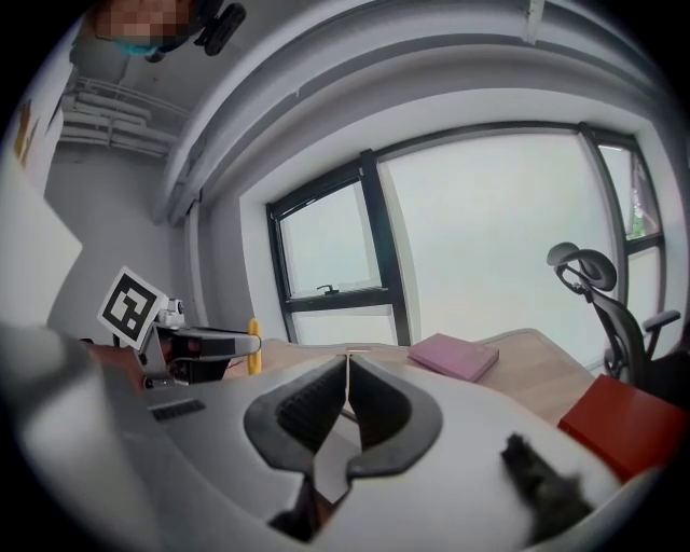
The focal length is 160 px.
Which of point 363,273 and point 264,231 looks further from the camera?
point 264,231

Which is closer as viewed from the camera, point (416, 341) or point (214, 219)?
point (416, 341)

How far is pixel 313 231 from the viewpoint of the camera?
3.915 ft

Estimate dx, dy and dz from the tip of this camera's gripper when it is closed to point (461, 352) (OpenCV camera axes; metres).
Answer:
(0.338, 0.171, 0.285)

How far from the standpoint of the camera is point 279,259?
1.28 meters

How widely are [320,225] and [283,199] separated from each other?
1.464 ft

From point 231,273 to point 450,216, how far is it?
63.32 inches

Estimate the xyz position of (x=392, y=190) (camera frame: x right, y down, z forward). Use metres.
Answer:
(0.280, -0.533, 0.931)

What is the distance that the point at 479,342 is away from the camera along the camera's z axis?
456 millimetres

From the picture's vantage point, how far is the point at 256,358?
188 mm

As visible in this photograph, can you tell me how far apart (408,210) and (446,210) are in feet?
0.75

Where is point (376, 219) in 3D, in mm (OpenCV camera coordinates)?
(164, -321, 896)

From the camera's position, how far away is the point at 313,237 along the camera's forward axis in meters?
1.20

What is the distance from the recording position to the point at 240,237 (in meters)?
1.06

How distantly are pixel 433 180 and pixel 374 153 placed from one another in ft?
1.34

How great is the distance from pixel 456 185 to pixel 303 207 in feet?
3.41

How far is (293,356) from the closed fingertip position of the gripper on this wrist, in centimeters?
70.3

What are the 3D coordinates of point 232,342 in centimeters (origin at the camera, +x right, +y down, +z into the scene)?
(-13.6, 7.9, 16.0)

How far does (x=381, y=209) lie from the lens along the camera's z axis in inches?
34.54

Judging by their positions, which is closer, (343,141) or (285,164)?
(343,141)

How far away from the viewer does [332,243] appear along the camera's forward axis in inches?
44.71

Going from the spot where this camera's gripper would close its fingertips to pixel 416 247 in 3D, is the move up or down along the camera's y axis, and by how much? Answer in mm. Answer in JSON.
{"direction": "up", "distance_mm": 218}

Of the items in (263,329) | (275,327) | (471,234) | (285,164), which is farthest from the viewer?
(275,327)

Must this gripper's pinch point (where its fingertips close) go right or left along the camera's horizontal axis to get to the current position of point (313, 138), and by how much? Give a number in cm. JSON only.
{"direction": "left", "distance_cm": 18.9}

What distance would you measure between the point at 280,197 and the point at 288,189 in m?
0.14

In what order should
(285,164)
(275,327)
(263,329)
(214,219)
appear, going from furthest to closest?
(214,219) > (275,327) > (263,329) > (285,164)

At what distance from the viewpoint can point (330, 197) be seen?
1.10m
